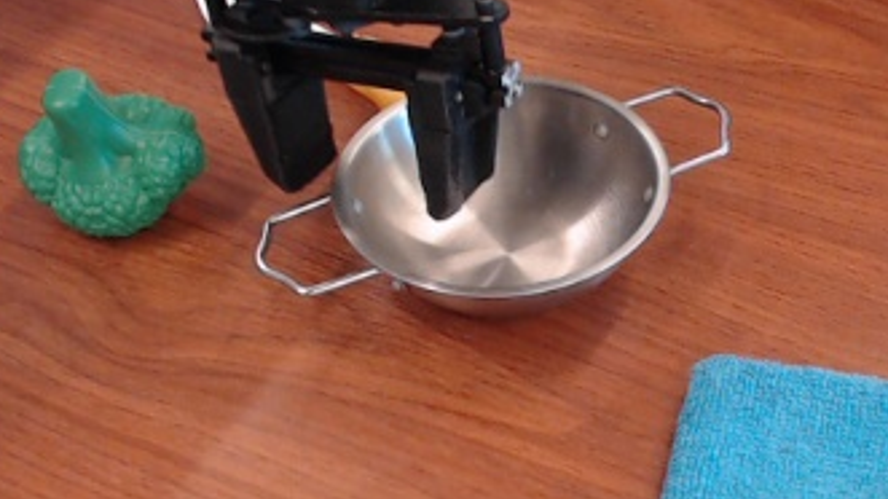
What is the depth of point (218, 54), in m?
0.470
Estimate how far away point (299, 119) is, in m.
0.494
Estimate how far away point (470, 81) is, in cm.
45.0
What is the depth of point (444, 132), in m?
0.453
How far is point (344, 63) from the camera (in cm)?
46.5
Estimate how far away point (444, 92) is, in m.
0.444
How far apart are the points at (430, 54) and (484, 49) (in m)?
0.022
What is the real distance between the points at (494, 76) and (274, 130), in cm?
7.8
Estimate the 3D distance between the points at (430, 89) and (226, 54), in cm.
6.7
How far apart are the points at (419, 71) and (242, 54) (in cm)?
5.5
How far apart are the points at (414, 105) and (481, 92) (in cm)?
1.9
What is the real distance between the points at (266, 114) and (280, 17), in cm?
2.9
